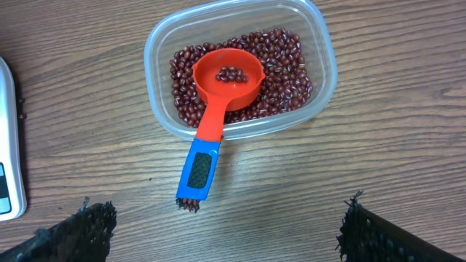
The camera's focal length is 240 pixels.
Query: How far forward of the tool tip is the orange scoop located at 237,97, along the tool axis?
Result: About 0.122 metres.
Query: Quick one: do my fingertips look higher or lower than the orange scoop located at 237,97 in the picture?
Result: Lower.
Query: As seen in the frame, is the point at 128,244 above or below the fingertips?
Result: Below.
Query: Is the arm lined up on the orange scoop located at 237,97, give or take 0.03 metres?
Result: Yes.
